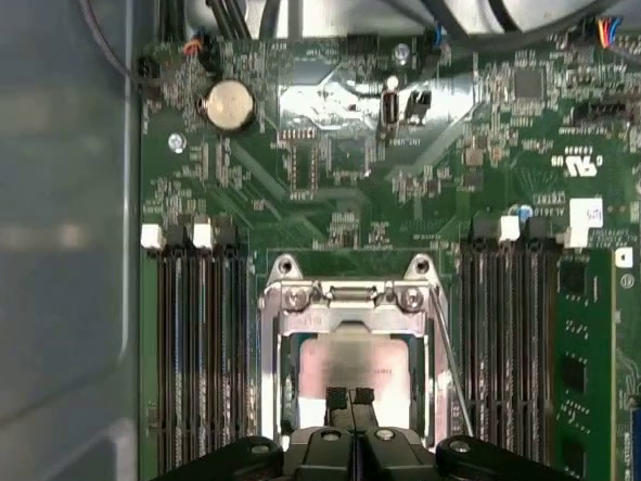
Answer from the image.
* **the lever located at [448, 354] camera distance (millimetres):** 171
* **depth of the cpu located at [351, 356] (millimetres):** 168
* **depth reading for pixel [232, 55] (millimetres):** 182
